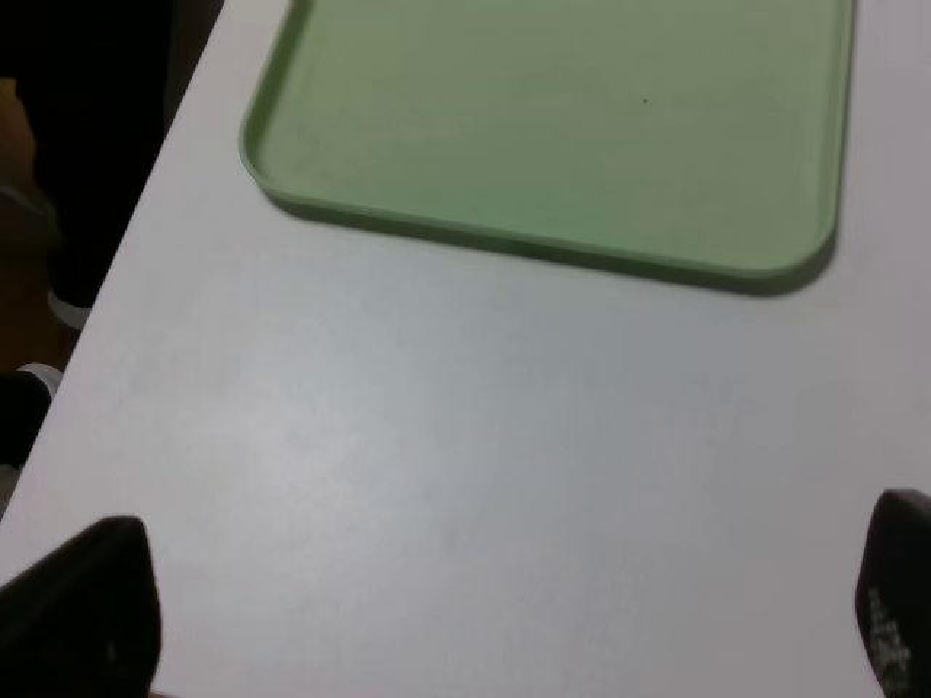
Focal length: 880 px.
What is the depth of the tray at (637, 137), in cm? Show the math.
True size ≈ 26.4 cm
Edges: (240, 146), (841, 146)
Apparent size = 841 - 240 = 601 px
Depth = focal length · true size / apparent size = 880 · 26.4 / 601 = 38.7 cm
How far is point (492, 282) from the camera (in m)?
0.376
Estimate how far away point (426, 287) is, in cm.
37.7
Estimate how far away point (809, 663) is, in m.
0.312
